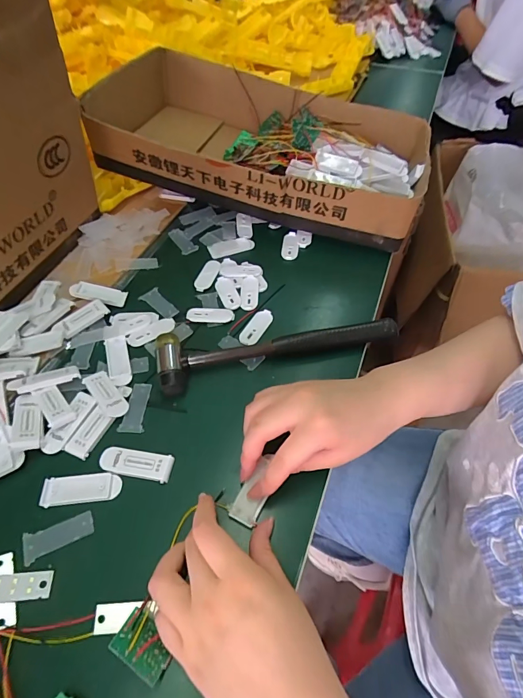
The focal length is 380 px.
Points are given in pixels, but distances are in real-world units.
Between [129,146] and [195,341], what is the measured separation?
25.9 cm

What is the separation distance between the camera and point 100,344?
1.236 ft

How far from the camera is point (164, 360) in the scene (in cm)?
34.4

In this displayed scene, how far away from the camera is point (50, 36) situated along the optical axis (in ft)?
1.07

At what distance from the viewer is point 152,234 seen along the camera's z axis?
473mm

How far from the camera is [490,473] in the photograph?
0.846ft

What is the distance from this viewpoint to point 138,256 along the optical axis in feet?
1.50

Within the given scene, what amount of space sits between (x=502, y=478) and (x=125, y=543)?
263 mm

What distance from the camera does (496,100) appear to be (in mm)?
1034

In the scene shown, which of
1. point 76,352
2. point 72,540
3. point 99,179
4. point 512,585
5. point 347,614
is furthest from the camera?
point 347,614

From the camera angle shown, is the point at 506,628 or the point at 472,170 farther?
the point at 472,170

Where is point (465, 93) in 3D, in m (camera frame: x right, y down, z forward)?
(0.588, -0.737, 1.087)

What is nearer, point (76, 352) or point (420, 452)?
point (76, 352)

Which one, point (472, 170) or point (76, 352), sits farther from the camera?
point (472, 170)

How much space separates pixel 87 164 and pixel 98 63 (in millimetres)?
338

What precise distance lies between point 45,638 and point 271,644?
0.492ft

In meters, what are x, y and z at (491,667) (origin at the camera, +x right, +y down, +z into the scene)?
(0.141, 0.196, 0.231)

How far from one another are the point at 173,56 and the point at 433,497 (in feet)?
2.25

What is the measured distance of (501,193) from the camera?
103.9 centimetres

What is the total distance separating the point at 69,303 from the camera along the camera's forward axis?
0.40m

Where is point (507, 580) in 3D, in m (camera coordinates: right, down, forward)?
(0.148, 0.139, 0.226)

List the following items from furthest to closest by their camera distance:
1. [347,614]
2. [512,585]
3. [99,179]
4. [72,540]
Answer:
[347,614], [99,179], [72,540], [512,585]

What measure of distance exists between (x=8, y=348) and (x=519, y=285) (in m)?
0.47
